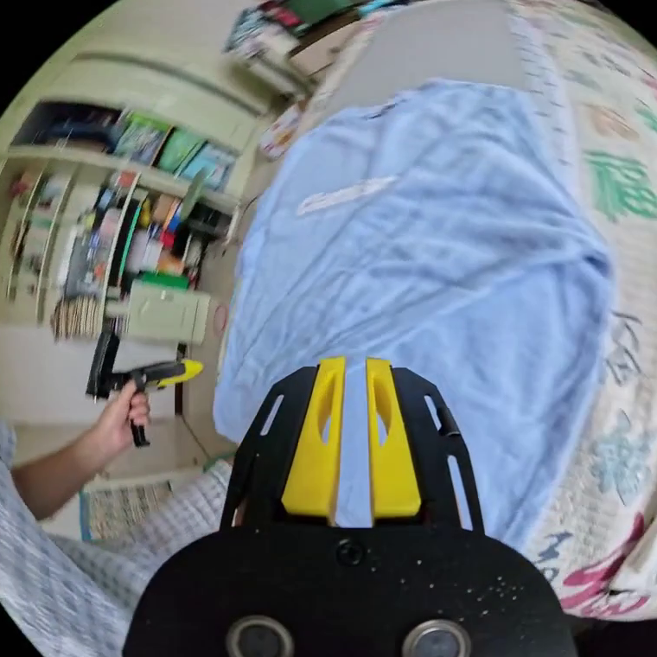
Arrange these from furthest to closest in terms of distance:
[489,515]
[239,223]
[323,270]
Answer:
1. [239,223]
2. [323,270]
3. [489,515]

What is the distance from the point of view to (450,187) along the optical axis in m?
0.26

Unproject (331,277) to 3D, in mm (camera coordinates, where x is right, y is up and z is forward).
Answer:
(3, 74, 348)

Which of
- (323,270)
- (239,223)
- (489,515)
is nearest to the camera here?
(489,515)

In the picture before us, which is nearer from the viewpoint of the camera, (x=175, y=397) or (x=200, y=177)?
(x=200, y=177)

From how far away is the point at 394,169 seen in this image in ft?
1.01

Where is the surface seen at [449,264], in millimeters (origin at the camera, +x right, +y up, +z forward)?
(131, 74, 246)

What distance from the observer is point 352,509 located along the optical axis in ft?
0.87

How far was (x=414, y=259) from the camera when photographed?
271 mm

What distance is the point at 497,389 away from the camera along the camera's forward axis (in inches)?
7.70

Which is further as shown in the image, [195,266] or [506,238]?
[195,266]

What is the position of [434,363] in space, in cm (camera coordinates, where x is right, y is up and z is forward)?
(11.1, -3.5, 24.0)

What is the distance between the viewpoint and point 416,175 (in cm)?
28.6

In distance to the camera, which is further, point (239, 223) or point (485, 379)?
point (239, 223)

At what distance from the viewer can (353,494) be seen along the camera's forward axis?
26.7cm

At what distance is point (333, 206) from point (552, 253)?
312mm

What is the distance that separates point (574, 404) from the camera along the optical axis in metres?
0.15

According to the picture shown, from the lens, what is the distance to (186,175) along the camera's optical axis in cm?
167.7

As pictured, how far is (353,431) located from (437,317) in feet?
0.56

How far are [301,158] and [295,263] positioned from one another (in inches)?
10.18

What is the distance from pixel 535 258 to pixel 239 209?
2.22m

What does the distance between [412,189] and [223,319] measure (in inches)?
73.20

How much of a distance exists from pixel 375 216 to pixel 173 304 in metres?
2.02
